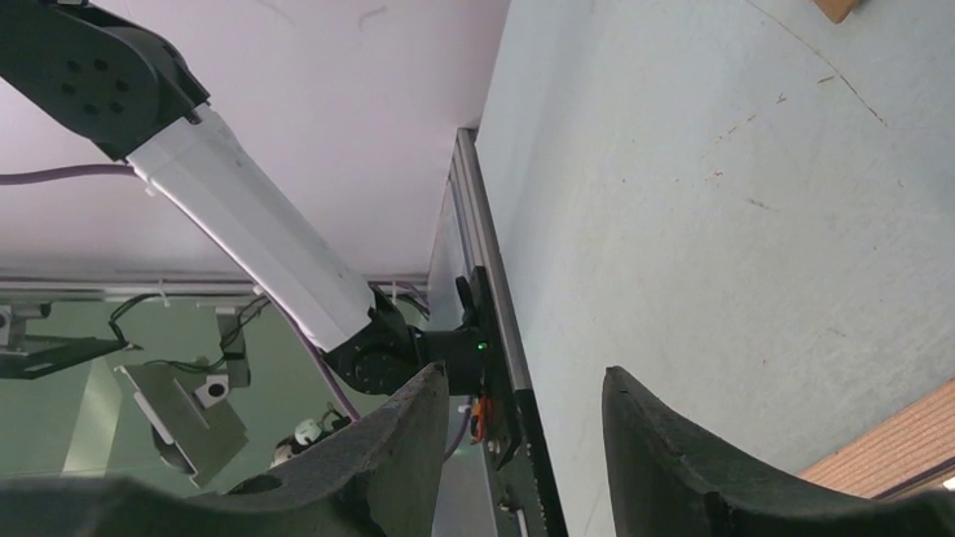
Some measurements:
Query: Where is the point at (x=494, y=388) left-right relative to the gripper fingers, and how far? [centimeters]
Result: Left by 3.0 cm.
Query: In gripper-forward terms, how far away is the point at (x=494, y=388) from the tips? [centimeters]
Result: 18.1 cm.
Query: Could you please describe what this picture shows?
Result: A dark two-fingered gripper is held over a scuffed, pale work surface, with a black and white robot arm mounted along a metal rail at its edge and a green floor beyond.
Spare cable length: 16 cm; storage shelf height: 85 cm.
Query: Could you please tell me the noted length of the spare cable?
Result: The spare cable's noted length is 16 cm.
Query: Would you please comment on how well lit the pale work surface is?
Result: The pale surface is well lit, and its scuffs and marks are easy to see.
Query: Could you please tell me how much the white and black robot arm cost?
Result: I'm afraid the photo can't tell me what the arm cost.
